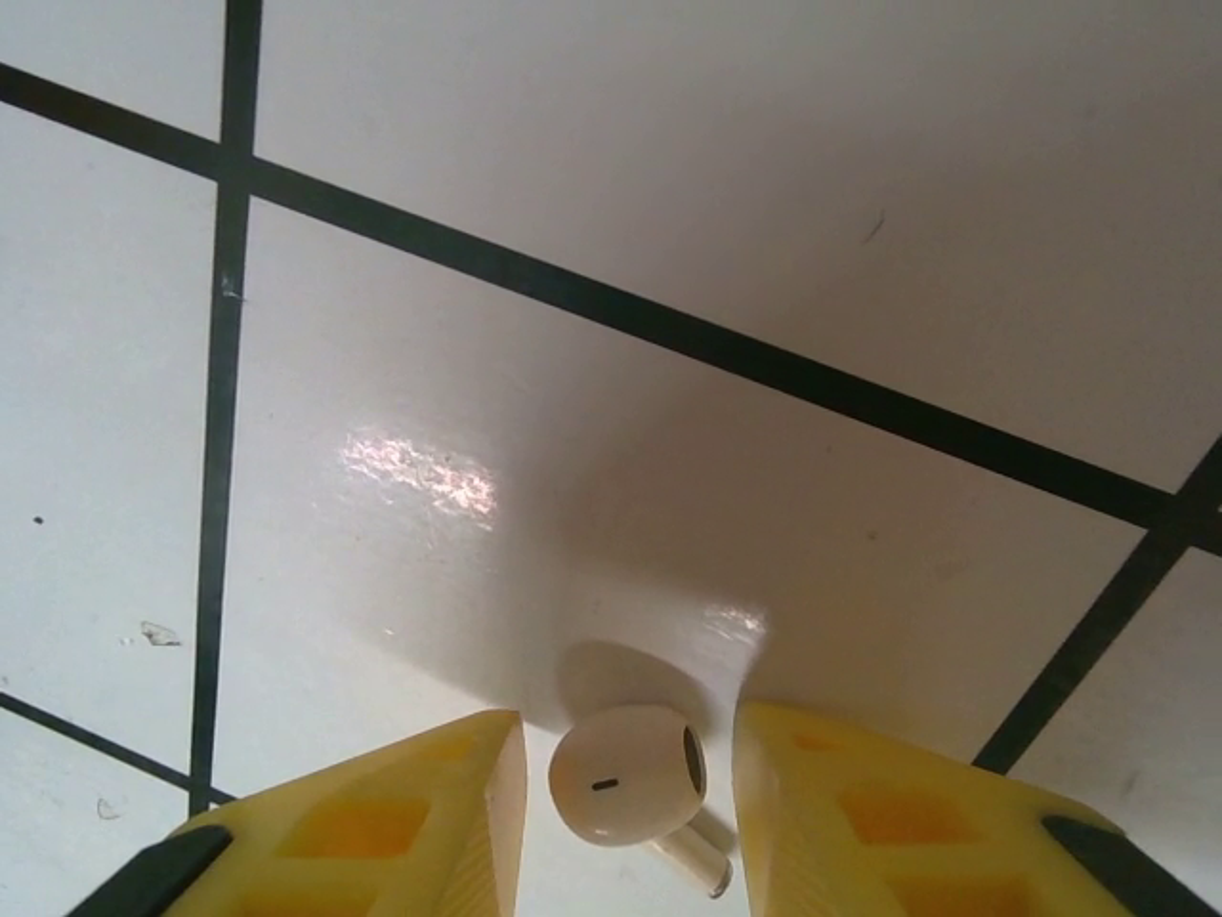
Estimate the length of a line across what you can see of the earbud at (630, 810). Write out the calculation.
Physical size ≈ 1.6 cm
Endpoints: (567, 826), (703, 793)
Apparent size = sqrt((703 - 567)^2 + (826 - 793)^2) = 140 px
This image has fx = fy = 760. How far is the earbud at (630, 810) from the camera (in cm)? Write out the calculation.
Depth = focal length * physical size / apparent size = 760 * 1.6 / 140 = 8.7 cm
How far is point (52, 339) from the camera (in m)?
0.092
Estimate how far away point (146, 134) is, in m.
0.078
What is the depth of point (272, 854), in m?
0.060
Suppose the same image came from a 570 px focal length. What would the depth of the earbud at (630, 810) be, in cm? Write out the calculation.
Depth = focal length * physical size / apparent size = 570 * 1.6 / 140 = 6.5 cm
